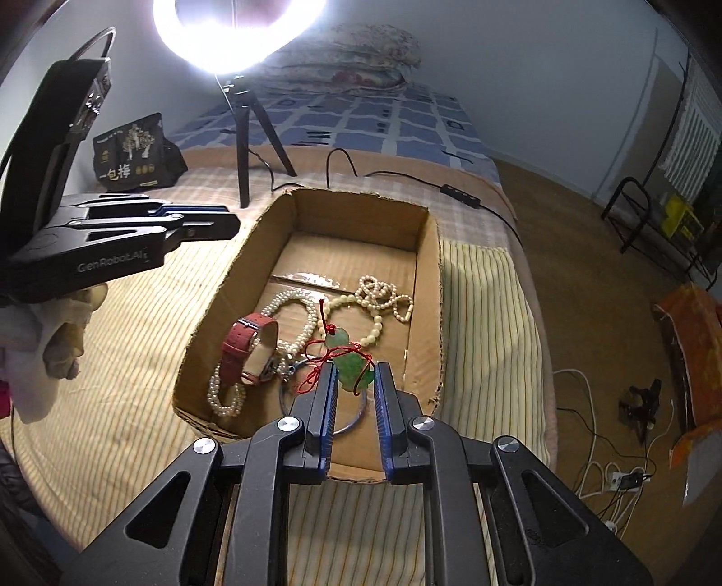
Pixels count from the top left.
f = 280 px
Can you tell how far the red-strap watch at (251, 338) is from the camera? 18cm
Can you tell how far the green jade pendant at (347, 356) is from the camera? 12cm
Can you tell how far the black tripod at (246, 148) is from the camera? 34cm
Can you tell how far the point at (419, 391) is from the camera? 20cm
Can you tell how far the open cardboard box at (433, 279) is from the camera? 23cm
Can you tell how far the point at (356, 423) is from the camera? 20cm
